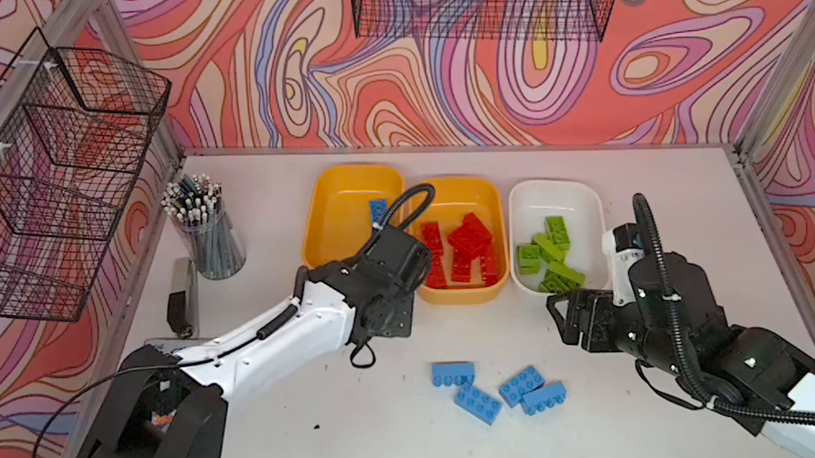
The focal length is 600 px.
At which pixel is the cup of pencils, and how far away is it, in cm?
(194, 205), 91.5 cm
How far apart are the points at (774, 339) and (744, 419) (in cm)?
7.7
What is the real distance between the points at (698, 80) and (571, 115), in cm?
24.8
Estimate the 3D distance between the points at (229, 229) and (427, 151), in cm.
45.4
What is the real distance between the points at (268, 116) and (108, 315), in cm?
47.1
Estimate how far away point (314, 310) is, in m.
0.579
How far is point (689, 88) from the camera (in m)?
1.184
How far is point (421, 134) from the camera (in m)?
1.267
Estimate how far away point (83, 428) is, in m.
0.923
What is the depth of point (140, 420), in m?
0.485
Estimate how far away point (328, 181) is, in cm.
112.3
